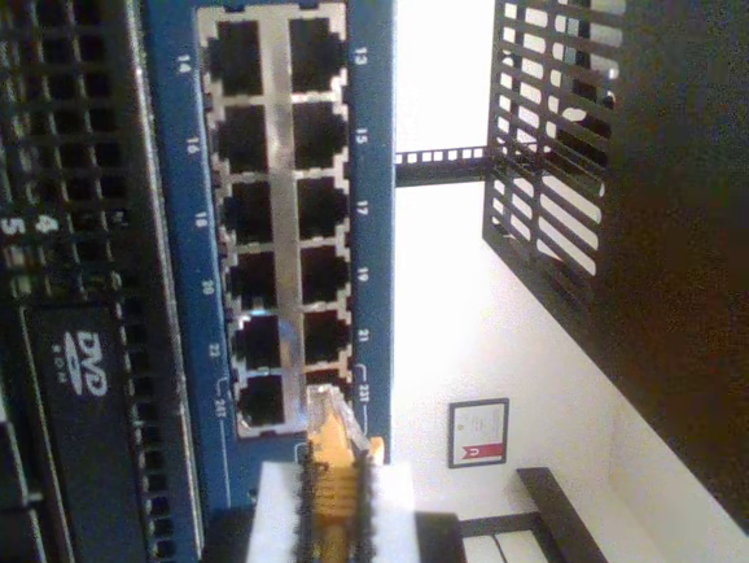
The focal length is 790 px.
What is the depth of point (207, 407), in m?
0.169
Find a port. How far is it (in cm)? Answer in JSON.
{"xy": [324, 204], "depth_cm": 15.5}
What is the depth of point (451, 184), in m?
0.948
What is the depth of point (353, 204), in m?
0.155
